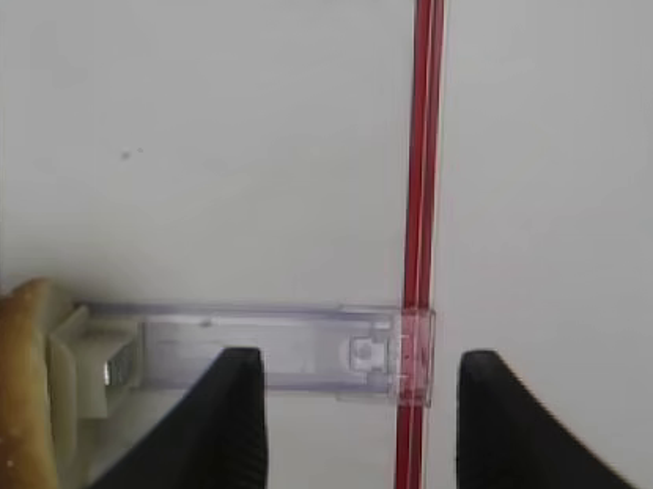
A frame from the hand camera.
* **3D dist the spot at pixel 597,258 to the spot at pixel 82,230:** 195mm
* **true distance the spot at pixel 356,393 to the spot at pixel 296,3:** 150mm
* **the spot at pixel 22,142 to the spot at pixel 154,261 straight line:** 64mm
